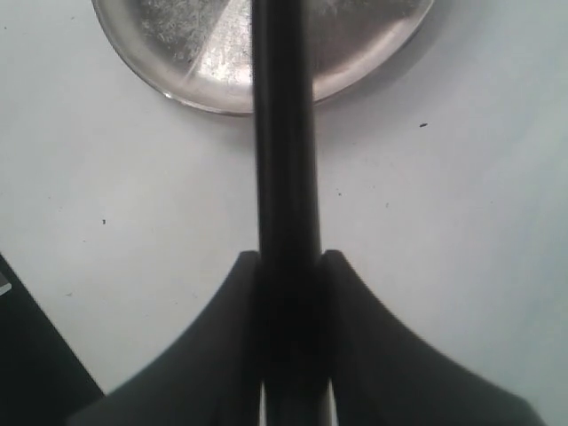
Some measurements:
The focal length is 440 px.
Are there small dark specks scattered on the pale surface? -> Yes, a few specks.
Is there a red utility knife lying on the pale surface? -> No, there isn't one.
How far would I have to move to get from the point at <284, 134> to the spot at <174, 77> in a straight line? Reply in plain English. -> As the crow flies, the point at <284, 134> to the spot at <174, 77> is 22cm.
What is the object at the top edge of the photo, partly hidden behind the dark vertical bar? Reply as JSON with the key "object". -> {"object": "round, shiny metal dish"}
